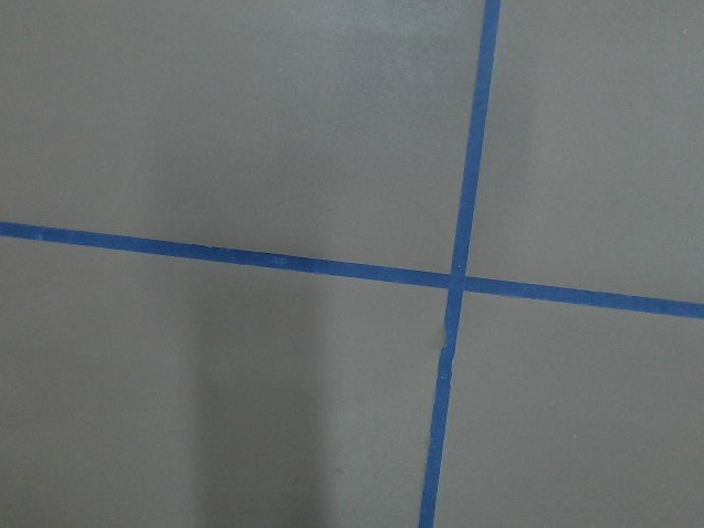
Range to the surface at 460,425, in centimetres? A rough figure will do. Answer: 35 cm.
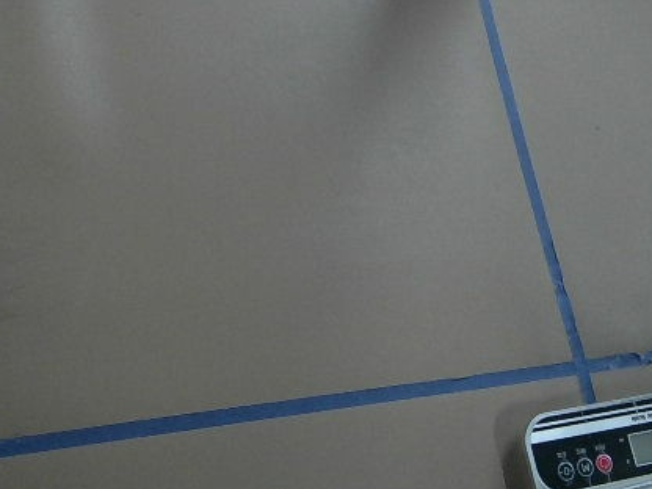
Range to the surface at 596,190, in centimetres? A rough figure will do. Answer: 57 cm.
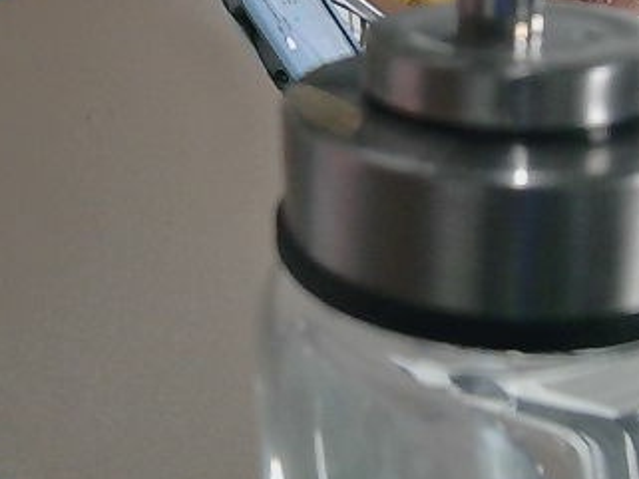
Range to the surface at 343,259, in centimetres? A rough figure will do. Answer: 19 cm.
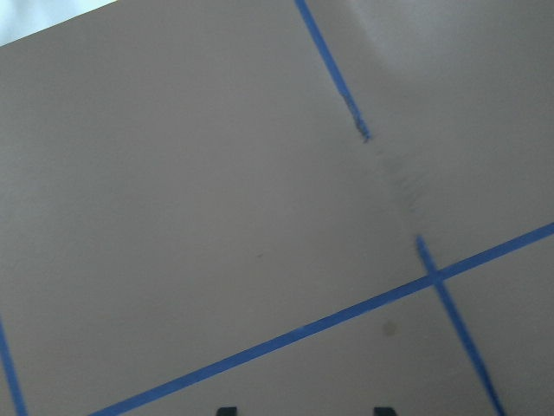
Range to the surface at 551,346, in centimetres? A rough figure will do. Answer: 36 cm.
